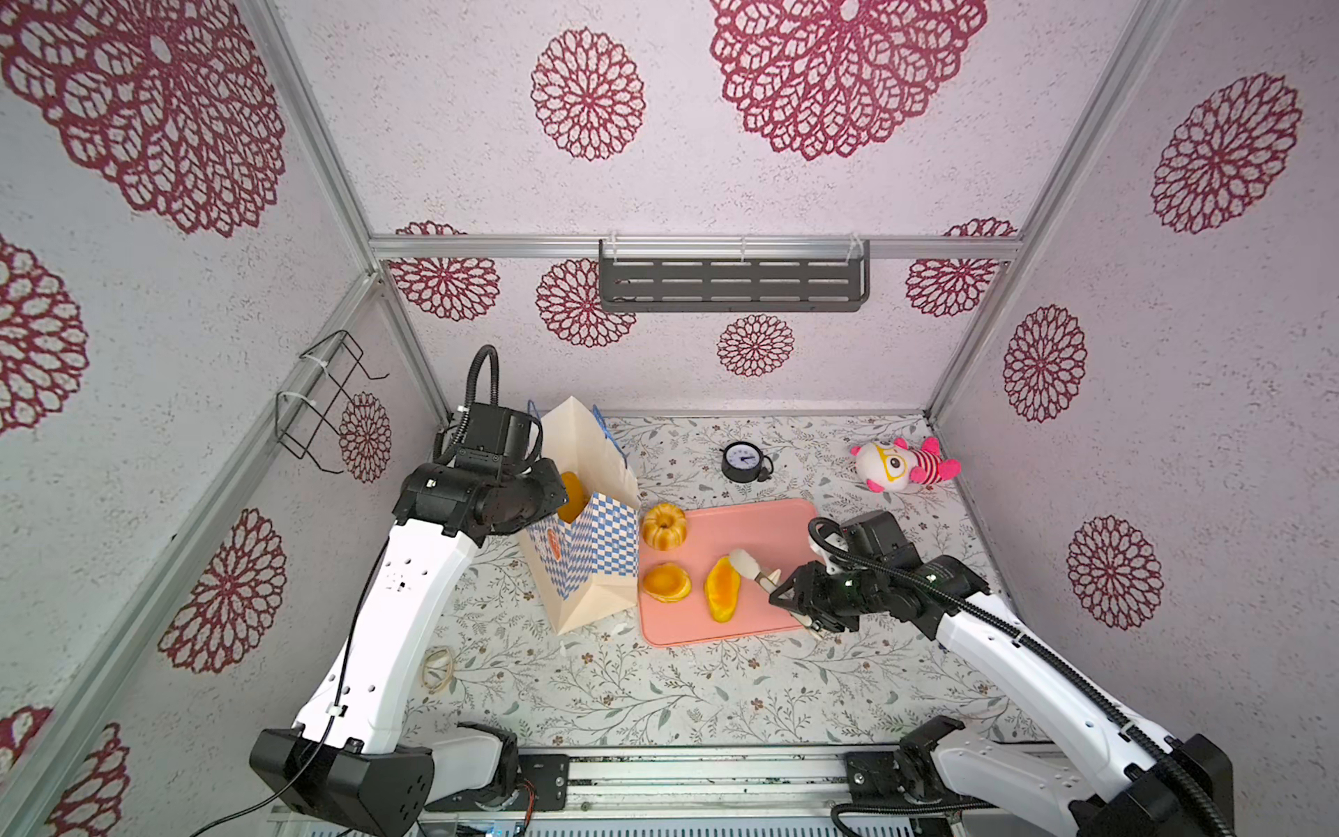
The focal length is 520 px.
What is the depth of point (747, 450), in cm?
113.5
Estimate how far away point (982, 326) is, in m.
1.071
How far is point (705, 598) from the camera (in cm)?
91.9
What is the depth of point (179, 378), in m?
0.597
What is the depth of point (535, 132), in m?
0.820
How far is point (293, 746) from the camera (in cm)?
37.7
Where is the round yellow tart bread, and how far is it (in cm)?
(667, 582), 90.7 cm
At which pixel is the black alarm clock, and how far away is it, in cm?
(743, 462), 111.5 cm
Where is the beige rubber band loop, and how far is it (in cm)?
(434, 649), 85.6 cm
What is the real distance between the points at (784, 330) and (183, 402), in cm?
98.7
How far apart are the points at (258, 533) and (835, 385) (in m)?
1.133
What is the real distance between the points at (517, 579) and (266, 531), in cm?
38.9
